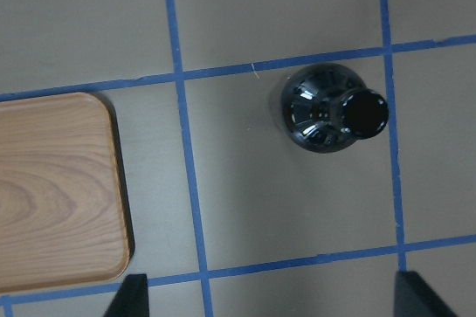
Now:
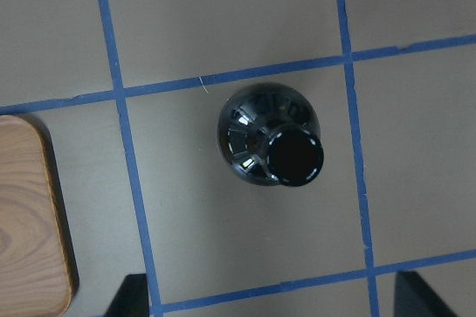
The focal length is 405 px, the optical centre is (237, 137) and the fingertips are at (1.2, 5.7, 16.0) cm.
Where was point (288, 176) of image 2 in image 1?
[360, 129]
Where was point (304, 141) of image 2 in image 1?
[373, 100]
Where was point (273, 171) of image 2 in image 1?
[347, 125]
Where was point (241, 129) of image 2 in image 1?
[303, 102]
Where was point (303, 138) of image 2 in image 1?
[372, 98]
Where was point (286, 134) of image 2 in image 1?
[356, 95]
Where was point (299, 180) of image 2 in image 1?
[370, 131]
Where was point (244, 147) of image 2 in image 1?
[309, 115]
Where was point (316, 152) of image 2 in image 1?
[383, 110]
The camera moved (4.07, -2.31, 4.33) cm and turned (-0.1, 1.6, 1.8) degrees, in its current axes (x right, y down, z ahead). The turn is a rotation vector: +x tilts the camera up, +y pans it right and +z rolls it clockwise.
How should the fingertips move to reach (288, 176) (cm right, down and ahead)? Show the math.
Same point in image 1: (360, 129)
Lens distortion: small
Without the rotation = (360, 129) rotated by (0.1, -1.6, -1.8) degrees = (347, 125)
Shift in x = 347 - 288 = 59 px
Pixels from centre = 347 - 237 = 110 px
Depth = (focal length · move right - pixels from centre · move ahead) / shift = (405 · 4.07 - 110 · 4.33) / 59 = (1648.35 - 476.3) / 59 = 1172.05 / 59 = 19.9 cm
Right of the camera = (x - centre x) · depth / focal length = (288 - 237) · 19.9 / 405 = 2.5 cm
Down from the camera = (y - centre y) · depth / focal length = (176 - 137) · 19.9 / 405 = 1.9 cm
From the fingertips = (right, down, depth) - fingertips = (2.5, 1.9, 19.9) - (1.2, 5.7, 16.0) = (1.3, -3.8, 3.9) cm
Is that point where the fingertips would close? no
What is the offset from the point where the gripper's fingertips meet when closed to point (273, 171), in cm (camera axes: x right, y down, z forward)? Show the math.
Same point in image 1: (347, 125)
Lens distortion: small
Without the rotation = (347, 125) rotated by (0.1, -1.6, -1.8) degrees = (335, 121)
Shift in x = 335 - 273 = 62 px
Pixels from centre = 335 - 237 = 98 px
Depth = (focal length · move right - pixels from centre · move ahead) / shift = (405 · 4.07 - 98 · 4.33) / 62 = (1648.35 - 424.34) / 62 = 1224.01 / 62 = 19.7 cm
Right of the camera = (x - centre x) · depth / focal length = (273 - 237) · 19.7 / 405 = 1.8 cm
Down from the camera = (y - centre y) · depth / focal length = (171 - 137) · 19.7 / 405 = 1.7 cm
From the fingertips = (right, down, depth) - fingertips = (1.8, 1.7, 19.7) - (1.2, 5.7, 16.0) = (0.6, -4.0, 3.7) cm
Is that point where the fingertips would close? no
